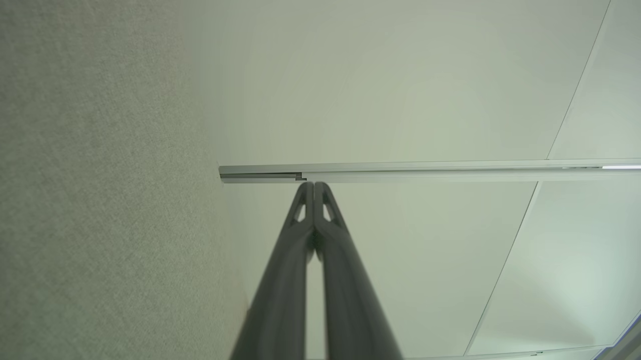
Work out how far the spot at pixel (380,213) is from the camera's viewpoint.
Somewhere near 774 mm.
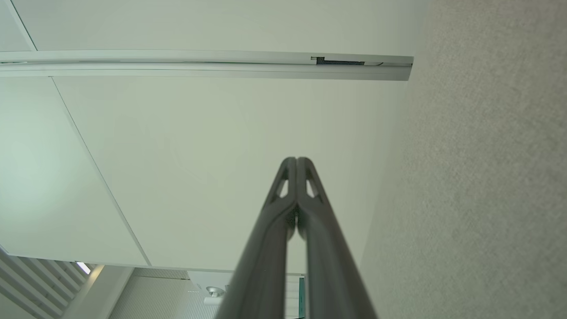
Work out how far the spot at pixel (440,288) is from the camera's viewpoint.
Somewhere near 246 mm.
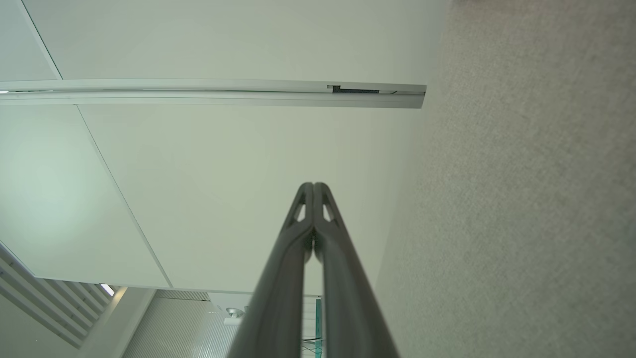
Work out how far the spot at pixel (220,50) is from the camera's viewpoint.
Somewhere near 607 mm.
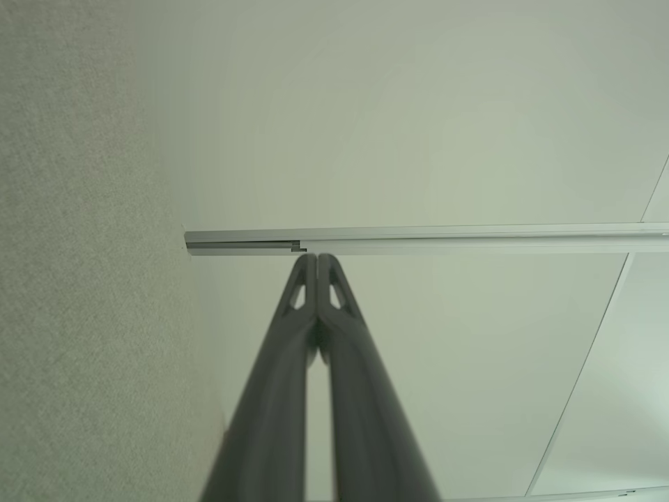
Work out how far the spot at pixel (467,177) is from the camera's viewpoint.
Somewhere near 687 mm.
